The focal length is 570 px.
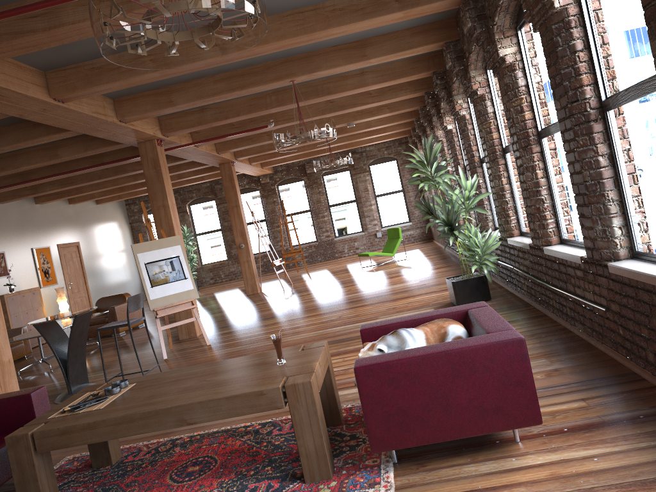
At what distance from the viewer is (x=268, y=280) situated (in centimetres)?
1572

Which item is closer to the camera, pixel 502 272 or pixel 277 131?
pixel 277 131

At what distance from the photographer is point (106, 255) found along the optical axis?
16.3 meters

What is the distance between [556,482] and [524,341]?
2.05 ft

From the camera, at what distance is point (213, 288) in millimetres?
17107

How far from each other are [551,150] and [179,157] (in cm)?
760

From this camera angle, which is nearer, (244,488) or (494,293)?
(244,488)

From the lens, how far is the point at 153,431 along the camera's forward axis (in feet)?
10.0

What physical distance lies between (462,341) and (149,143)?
6881 mm

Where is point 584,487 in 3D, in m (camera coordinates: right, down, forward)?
(1.10, 1.15, 2.44)

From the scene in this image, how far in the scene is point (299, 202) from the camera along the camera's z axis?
17953 mm

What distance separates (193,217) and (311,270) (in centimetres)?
459

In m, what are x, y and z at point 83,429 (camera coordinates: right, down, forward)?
(-1.33, 1.14, 3.09)

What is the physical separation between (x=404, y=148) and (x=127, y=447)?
1430 centimetres

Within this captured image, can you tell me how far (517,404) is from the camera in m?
2.79

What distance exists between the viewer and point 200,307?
12.6 metres

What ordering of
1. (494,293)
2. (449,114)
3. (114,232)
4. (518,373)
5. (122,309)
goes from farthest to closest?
(114,232), (122,309), (449,114), (494,293), (518,373)

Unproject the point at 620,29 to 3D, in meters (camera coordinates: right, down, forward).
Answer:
(1.71, -1.11, 3.31)

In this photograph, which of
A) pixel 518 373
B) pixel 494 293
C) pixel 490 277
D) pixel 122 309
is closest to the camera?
pixel 518 373

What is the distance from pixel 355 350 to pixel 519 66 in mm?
3133

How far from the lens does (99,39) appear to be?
97.4 inches

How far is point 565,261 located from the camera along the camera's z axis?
15.2 feet
